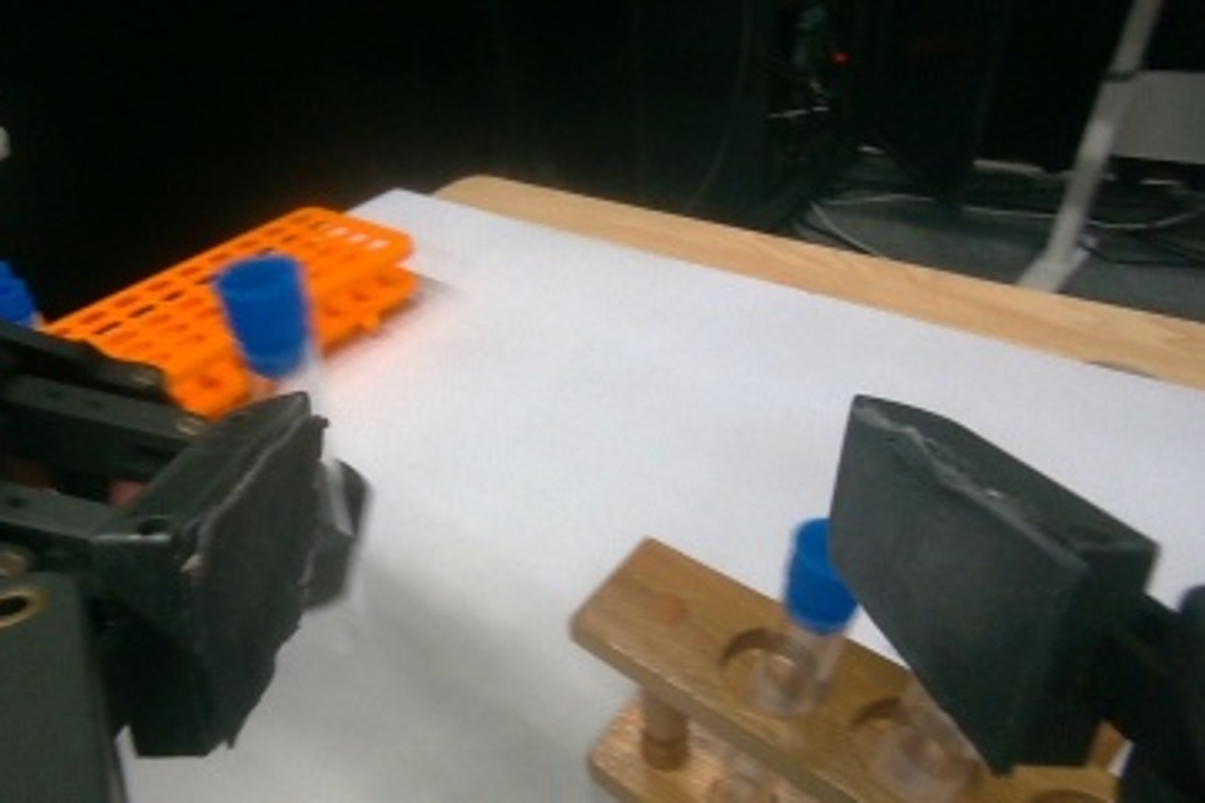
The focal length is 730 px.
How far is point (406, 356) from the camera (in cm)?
44.6
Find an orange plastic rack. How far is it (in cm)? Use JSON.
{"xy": [155, 326], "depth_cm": 42.4}
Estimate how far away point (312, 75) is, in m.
1.259
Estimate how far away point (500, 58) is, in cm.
154.3
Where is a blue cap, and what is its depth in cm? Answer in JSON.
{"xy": [818, 600], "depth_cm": 13.8}
